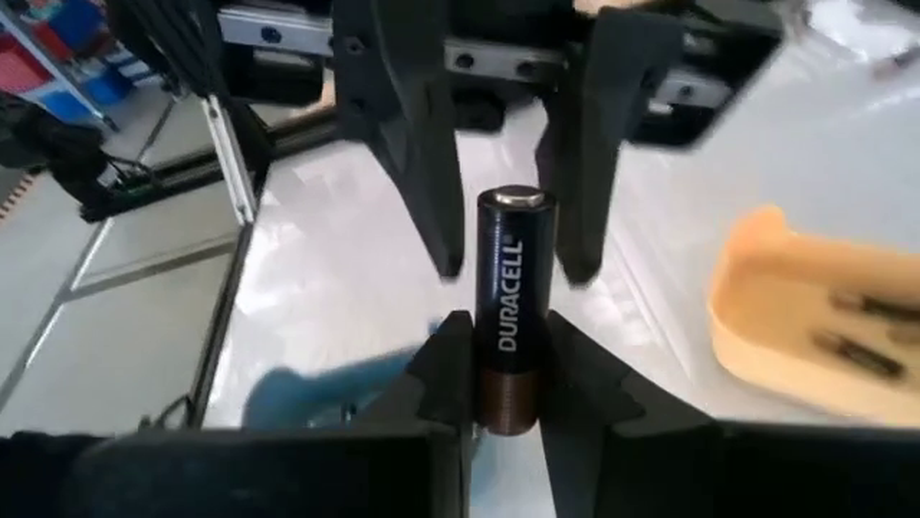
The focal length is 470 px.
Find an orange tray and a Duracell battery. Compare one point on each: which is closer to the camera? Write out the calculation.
Orange tray: pixel (781, 271), depth ≈ 31.1 cm
Duracell battery: pixel (515, 230), depth ≈ 8.3 cm
Compare the depths: 8.3 < 31.1
Closer: Duracell battery
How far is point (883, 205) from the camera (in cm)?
33.3
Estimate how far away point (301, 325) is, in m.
0.420
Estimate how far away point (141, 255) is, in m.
2.049
